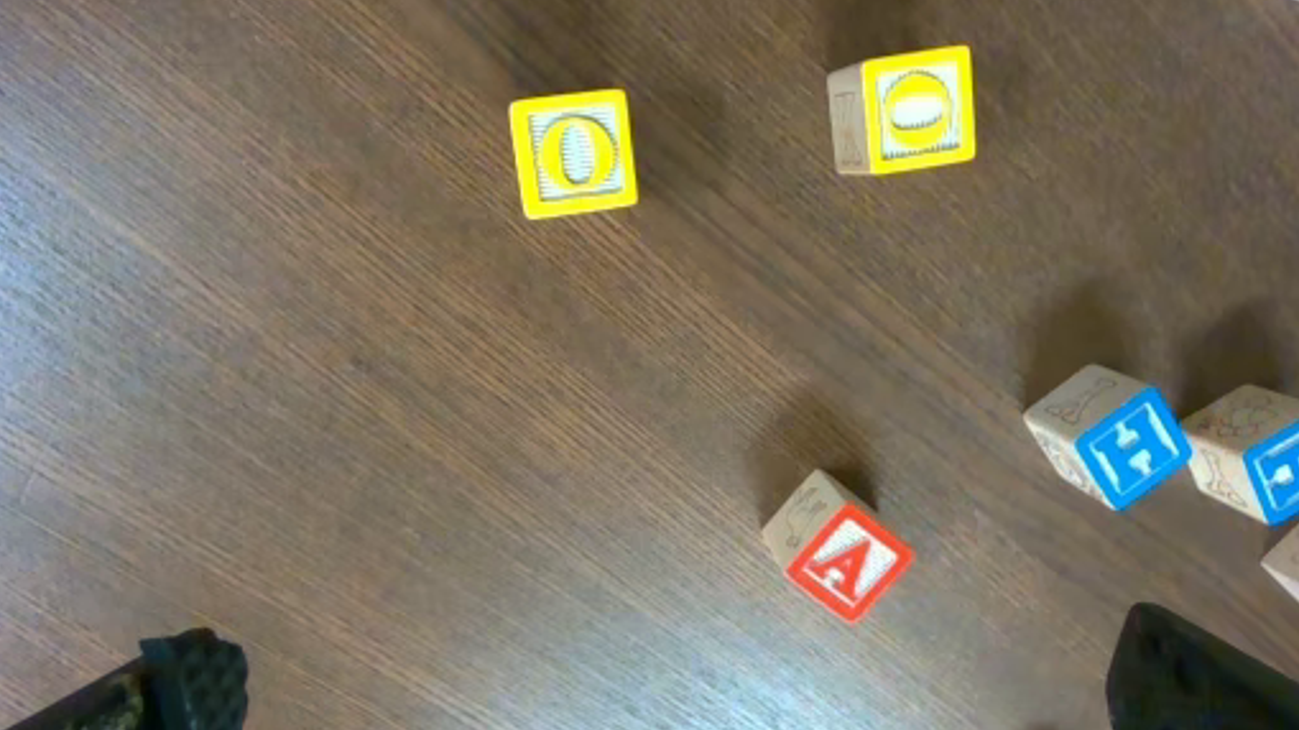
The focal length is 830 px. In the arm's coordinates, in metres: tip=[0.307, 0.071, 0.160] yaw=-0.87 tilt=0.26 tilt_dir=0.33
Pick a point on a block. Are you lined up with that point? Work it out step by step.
Block: pixel (902, 95)
Going straight down, the gripper lands at: (597, 370)
Error right in the picture ≈ 0.081 m
Error up in the picture ≈ 0.081 m
Picture right, in the arm's axes = (cos(yaw), sin(yaw)) = (cos(-0.87), sin(-0.87)) = (0.645, -0.764)
Picture up, in the arm's axes = (-sin(yaw), cos(yaw)) = (0.764, 0.645)
Move = error right · picture right + error up · picture up = 0.081 · (0.645, -0.764) + 0.081 · (0.764, 0.645) = (0.114, -0.010) m
Target = tip + move = (0.307, 0.071) + (0.114, -0.010) = (0.421, 0.061) m
Distance to move = √(0.114² + (-0.010)²) = 0.114 m
Lined up (within 0.02 m)? 0.114 ≥ 0.02, so no
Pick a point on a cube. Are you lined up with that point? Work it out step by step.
Cube: pixel (1101, 424)
Going straight down, the gripper lands at: (597, 370)
Error right in the picture ≈ 0.152 m
Error up in the picture ≈ -0.012 m
Picture right, in the arm's axes = (cos(yaw), sin(yaw)) = (cos(-0.87), sin(-0.87)) = (0.645, -0.764)
Picture up, in the arm's axes = (-sin(yaw), cos(yaw)) = (0.764, 0.645)
Move = error right · picture right + error up · picture up = 0.152 · (0.645, -0.764) + (-0.012) · (0.764, 0.645) = (0.089, -0.124) m
Target = tip + move = (0.307, 0.071) + (0.089, -0.124) = (0.396, -0.053) m
Distance to move = √(0.089² + (-0.124)²) = 0.153 m
Lined up (within 0.02 m)? 0.153 ≥ 0.02, so no
